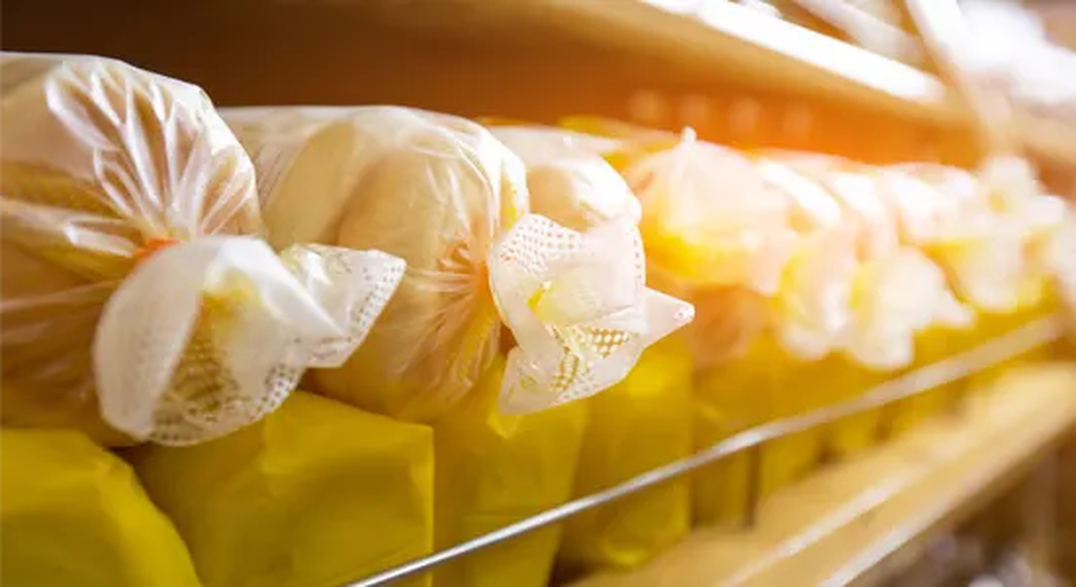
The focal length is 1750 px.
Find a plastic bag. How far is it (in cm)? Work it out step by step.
Pixel: (460, 265)
Endpoints: (229, 112), (625, 374)
Size in pixels = √((625 - 229)² + (374 - 112)²) = 475 px
Physical size ≈ 19.0 cm
Depth = focal length × physical size / size in pixels = 1750 × 19.0 / 475 = 70.0 cm
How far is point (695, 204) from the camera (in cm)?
82.8
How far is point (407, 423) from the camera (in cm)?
70.7
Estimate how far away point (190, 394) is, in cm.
61.0
